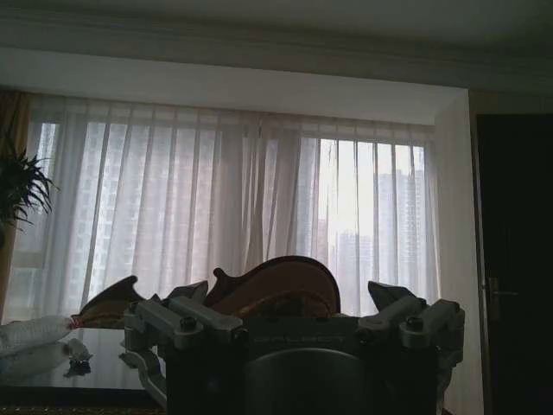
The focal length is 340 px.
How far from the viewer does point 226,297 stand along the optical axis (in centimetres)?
216.4

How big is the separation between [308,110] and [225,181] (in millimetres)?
907

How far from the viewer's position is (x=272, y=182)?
295.0 centimetres

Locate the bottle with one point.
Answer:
[34,334]

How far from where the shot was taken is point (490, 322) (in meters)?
1.876

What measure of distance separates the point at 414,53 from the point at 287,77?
84.0 cm

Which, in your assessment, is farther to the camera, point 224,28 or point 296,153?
point 296,153

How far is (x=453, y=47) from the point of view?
7.143 feet

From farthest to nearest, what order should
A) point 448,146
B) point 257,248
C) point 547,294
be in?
1. point 257,248
2. point 448,146
3. point 547,294

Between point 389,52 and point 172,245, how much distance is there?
214.8 centimetres

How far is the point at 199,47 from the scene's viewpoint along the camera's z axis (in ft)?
6.925

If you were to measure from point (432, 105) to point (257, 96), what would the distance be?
4.262 ft

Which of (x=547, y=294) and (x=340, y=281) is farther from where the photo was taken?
(x=340, y=281)

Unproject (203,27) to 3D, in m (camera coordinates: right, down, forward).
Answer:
(-0.435, -1.145, 2.098)

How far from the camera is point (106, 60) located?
6.958ft

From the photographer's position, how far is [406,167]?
305.1cm

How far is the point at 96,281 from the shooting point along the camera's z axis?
268.8cm

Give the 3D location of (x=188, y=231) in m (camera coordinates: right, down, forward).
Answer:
(-0.699, 0.177, 2.807)
